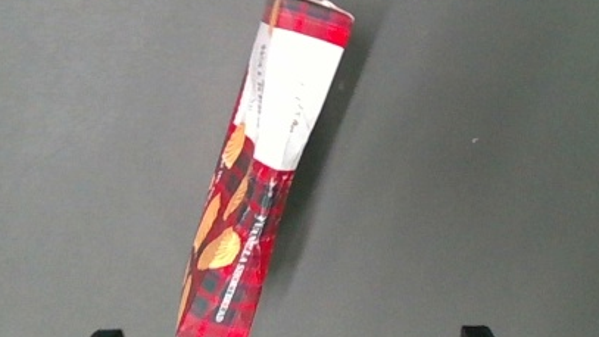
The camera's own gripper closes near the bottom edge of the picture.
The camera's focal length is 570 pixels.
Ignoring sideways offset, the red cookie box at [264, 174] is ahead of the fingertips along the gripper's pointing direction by 6.2 in.
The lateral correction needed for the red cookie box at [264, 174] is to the left.
